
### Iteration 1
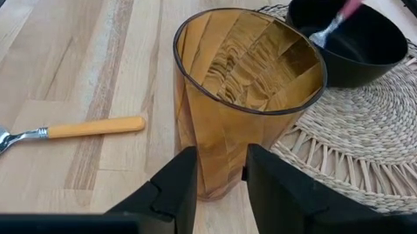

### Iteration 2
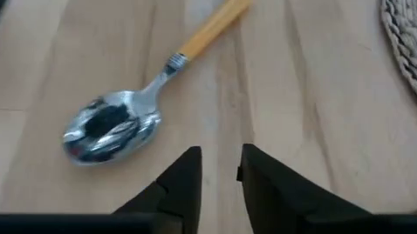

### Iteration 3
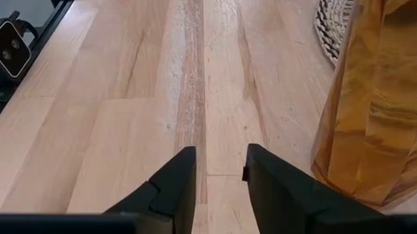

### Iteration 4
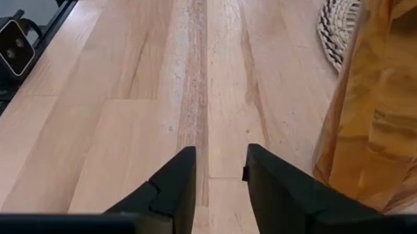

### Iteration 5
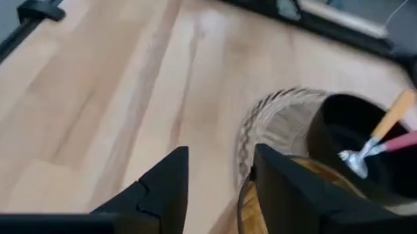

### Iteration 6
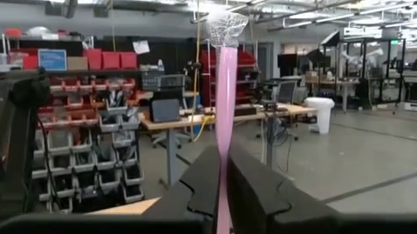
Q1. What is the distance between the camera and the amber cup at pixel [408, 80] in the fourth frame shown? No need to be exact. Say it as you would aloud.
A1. One hundred twenty-two millimetres

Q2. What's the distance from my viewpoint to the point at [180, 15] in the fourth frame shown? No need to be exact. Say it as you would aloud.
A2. Three hundred fifty-two millimetres

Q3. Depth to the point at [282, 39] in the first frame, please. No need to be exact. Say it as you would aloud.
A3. One hundred ninety-two millimetres

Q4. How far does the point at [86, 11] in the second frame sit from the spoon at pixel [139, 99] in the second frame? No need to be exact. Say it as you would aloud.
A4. Ninety-nine millimetres

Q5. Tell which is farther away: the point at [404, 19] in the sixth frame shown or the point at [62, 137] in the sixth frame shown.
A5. The point at [404, 19] in the sixth frame shown

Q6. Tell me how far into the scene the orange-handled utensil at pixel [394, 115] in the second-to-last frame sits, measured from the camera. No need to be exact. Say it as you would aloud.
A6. Four hundred four millimetres

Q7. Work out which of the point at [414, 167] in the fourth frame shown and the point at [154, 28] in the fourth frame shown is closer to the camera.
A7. The point at [414, 167] in the fourth frame shown

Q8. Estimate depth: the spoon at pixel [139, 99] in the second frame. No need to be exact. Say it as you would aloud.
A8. One hundred sixty-nine millimetres

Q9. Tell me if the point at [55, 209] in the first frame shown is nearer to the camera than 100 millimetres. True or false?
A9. False

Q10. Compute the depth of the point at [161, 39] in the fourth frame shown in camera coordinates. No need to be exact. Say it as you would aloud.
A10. Three hundred eighteen millimetres

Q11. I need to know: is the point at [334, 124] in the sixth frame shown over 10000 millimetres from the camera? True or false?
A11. False

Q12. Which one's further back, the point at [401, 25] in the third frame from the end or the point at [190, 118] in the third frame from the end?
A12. The point at [190, 118] in the third frame from the end

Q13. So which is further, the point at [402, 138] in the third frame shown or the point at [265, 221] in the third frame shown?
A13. The point at [402, 138] in the third frame shown

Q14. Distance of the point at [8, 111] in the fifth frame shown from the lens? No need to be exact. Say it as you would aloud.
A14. Two hundred eighty-nine millimetres

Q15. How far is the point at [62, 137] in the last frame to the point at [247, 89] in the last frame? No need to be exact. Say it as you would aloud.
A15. Two thousand eight hundred sixty-three millimetres

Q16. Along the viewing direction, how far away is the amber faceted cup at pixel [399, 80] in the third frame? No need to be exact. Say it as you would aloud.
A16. One hundred twenty-four millimetres

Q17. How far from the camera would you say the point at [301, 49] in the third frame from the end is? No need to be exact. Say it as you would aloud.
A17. Three hundred five millimetres

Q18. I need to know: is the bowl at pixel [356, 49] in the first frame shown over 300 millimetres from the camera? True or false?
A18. True

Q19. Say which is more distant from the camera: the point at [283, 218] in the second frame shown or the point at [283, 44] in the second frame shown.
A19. The point at [283, 44] in the second frame shown

